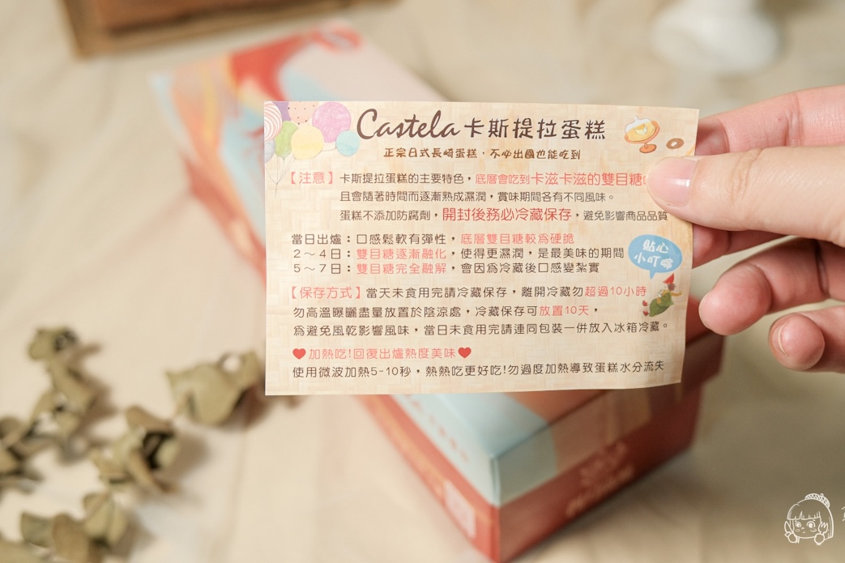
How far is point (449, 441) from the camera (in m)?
0.40
